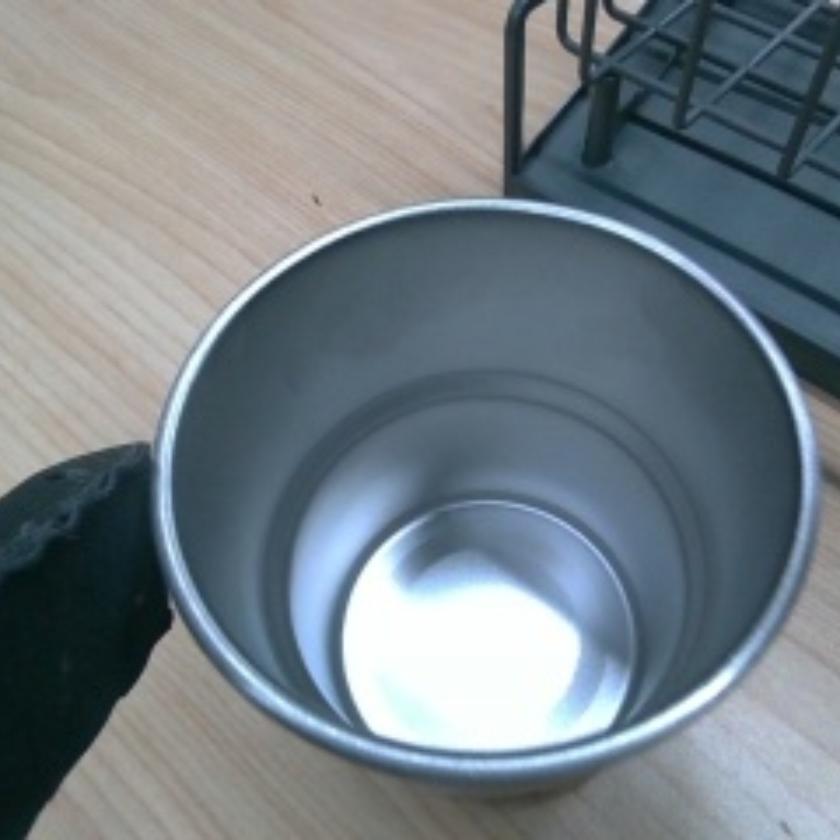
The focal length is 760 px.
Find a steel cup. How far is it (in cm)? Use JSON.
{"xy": [484, 488], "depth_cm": 15.6}
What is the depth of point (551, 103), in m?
0.25
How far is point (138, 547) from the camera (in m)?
0.08
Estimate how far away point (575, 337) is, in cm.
12.7
